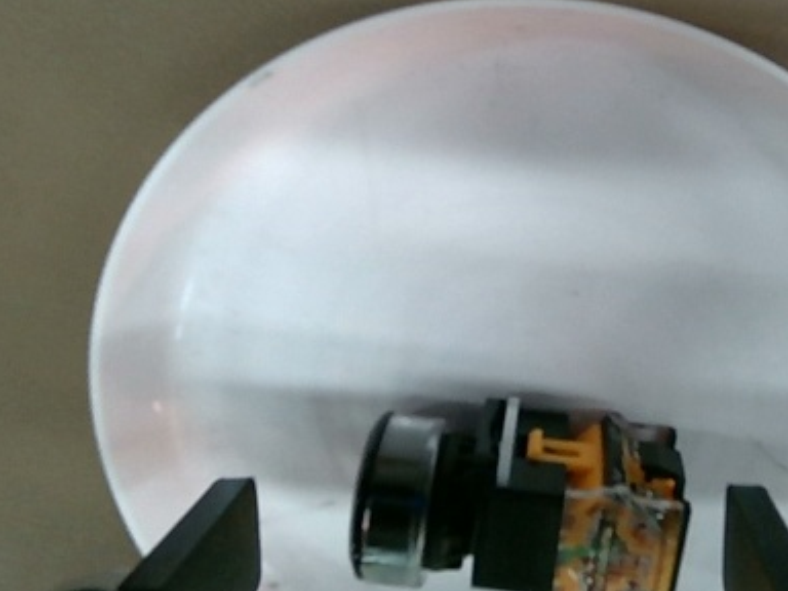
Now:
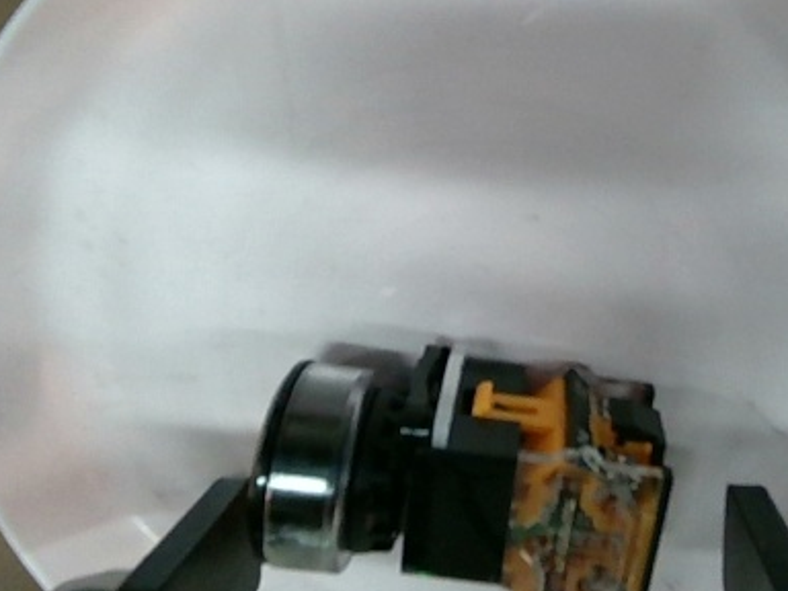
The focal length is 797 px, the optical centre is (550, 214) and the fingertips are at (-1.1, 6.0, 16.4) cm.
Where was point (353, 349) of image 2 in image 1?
[427, 400]
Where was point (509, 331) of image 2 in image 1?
[554, 380]
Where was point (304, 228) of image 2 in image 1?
[385, 299]
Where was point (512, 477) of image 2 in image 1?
[560, 509]
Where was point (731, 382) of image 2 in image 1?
[740, 425]
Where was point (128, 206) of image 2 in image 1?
[242, 285]
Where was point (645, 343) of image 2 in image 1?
[667, 392]
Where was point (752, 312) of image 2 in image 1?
[755, 367]
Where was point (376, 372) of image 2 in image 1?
[447, 420]
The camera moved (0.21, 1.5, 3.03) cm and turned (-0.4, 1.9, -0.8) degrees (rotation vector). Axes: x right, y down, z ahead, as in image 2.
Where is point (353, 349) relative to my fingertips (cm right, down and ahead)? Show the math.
In image 1: (427, 400)
Lens distortion: small
Corrected for the turn = (427, 400) rotated by (0.4, -1.9, 0.8) degrees = (397, 393)
Parallax in x = 397 − 353 = 44 px
Pixels from centre = 397 − 550 = -153 px
Depth = (focal length × move right − pixels from centre × move ahead) / parallax = (797 × 0.21 − (-153) × 3.03) / 44 = (167.37 − (-463.59)) / 44 = 630.96 / 44 = 14.3 cm
Right of the camera = (x − centre x) × depth / focal length = (353 − 550) × 14.3 / 797 = -3.5 cm
Down from the camera = (y − centre y) × depth / focal length = (349 − 214) × 14.3 / 797 = 2.4 cm
Offset = (right, down, depth) − fingertips = (-3.5, 2.4, 14.3) − (-1.1, 6.0, 16.4) = (-2.4, -3.6, -2.1) cm
Between the fingers? no
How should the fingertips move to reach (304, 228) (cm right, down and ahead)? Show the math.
In image 1: (385, 299)
Lens distortion: small
Corrected for the turn = (385, 299) rotated by (0.4, -1.9, 0.8) degrees = (356, 291)
Parallax in y = 291 − 228 = 63 px
Pixels from centre = 291 − 214 = 77 px
Depth = (focal length × move down − pixels from centre × move ahead) / parallax = (797 × 1.5 − 77 × 3.03) / 63 = (1195.5 − 233.31) / 63 = 962.19 / 63 = 15.3 cm
Right of the camera = (x − centre x) × depth / focal length = (304 − 550) × 15.3 / 797 = -4.7 cm
Down from the camera = (y − centre y) × depth / focal length = (228 − 214) × 15.3 / 797 = 0.3 cm
Offset = (right, down, depth) − fingertips = (-4.7, 0.3, 15.3) − (-1.1, 6.0, 16.4) = (-3.6, -5.7, -1.1) cm
Between the fingers? no
